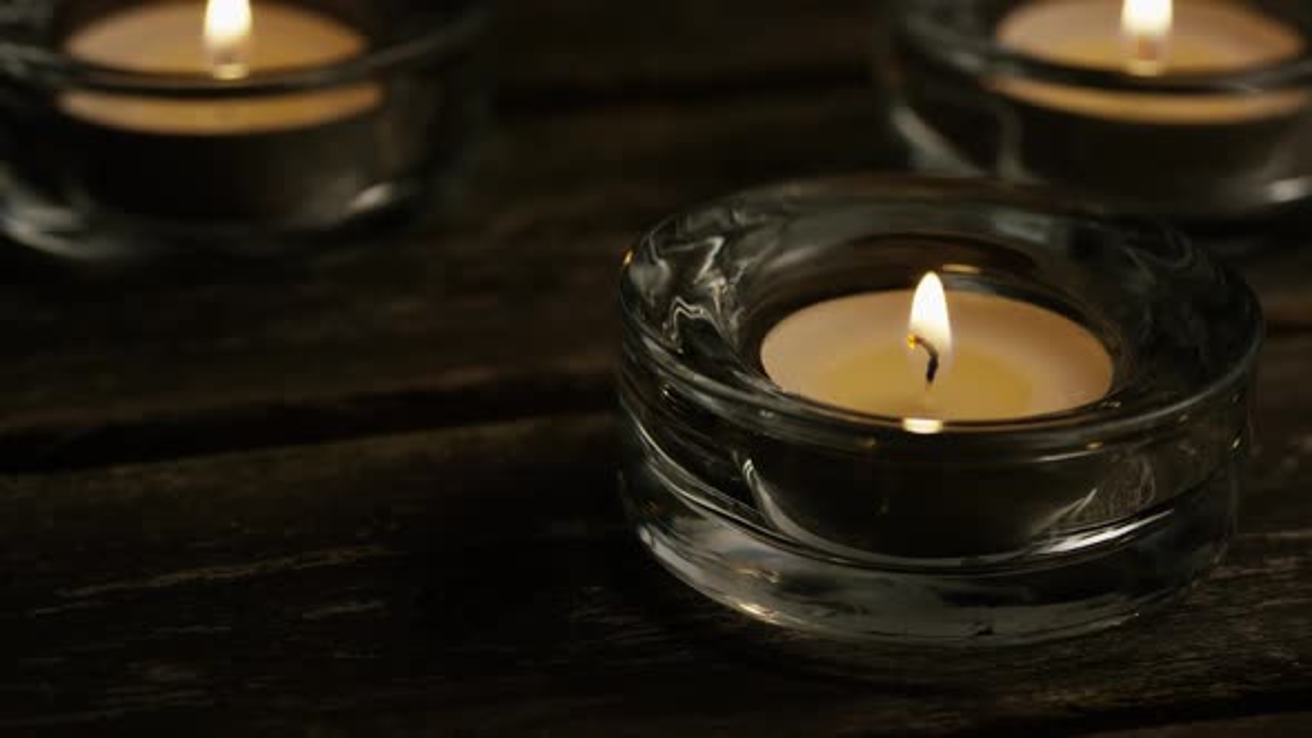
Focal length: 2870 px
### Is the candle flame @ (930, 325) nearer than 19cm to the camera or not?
No

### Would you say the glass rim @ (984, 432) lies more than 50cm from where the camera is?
No

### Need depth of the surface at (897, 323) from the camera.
34.1cm

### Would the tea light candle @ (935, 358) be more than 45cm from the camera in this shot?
No

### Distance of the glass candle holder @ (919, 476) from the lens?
29.3cm

